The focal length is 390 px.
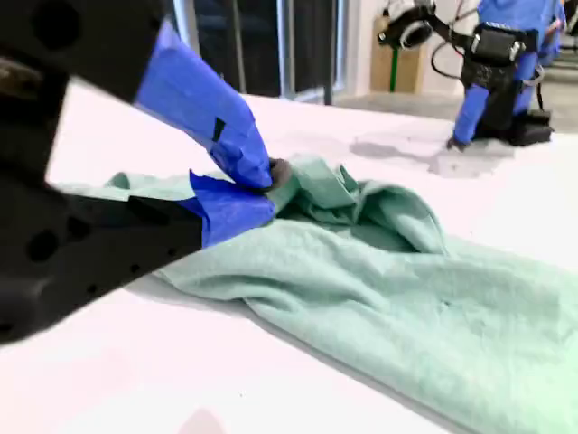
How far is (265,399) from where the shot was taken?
0.12 m

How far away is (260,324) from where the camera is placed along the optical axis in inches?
5.82

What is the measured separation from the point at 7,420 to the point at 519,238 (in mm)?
227

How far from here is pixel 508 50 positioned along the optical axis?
0.889ft

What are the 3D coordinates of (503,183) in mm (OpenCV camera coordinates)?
(137, -20, 278)

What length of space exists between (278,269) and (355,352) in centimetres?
4.2

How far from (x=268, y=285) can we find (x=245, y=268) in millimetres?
12

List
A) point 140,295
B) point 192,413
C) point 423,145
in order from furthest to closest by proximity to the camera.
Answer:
point 423,145 > point 140,295 > point 192,413

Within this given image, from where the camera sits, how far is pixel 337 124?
42.4cm

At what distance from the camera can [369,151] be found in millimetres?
345

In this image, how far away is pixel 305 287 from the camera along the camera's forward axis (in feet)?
0.48

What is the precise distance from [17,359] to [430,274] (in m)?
0.15

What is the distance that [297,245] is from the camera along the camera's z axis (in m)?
0.16

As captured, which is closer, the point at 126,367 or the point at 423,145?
the point at 126,367

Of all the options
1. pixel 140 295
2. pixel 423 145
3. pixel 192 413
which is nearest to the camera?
pixel 192 413

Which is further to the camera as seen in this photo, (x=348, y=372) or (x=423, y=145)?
(x=423, y=145)

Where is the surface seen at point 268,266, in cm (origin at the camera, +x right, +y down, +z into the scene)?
(-1.6, 2.4, 15.0)

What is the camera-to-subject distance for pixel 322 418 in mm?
117

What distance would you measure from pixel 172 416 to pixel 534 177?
0.920ft

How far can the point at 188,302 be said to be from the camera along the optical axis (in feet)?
0.52

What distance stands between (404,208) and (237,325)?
0.10 m

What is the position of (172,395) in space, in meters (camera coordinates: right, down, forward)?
(-0.042, 0.063, 0.122)
